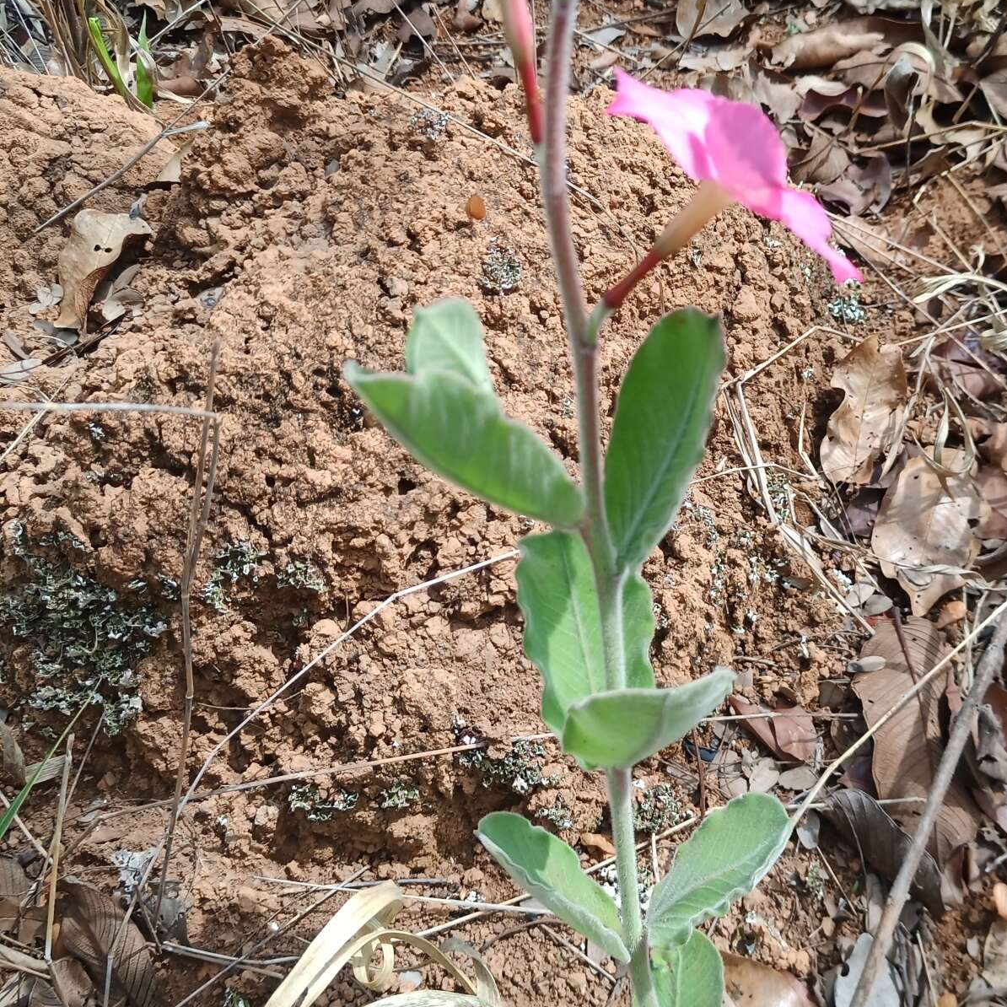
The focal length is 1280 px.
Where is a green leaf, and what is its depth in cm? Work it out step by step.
Position in the image: (660, 430)
Endpoints: (622, 567), (693, 311)
Span in pixels = sqrt((693 - 622)**2 + (567 - 311)**2) = 266 px
Actual span ~ 6.0 cm
Depth = focal length * actual span / span in pixels = 1280 * 6.0 / 266 = 28.9 cm
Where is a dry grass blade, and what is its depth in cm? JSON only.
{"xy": [294, 1000], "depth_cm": 34.4}
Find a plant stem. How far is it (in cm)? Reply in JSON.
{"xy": [591, 440], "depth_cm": 27.0}
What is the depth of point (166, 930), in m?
0.423
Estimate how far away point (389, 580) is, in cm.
45.5
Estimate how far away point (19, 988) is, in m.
0.423
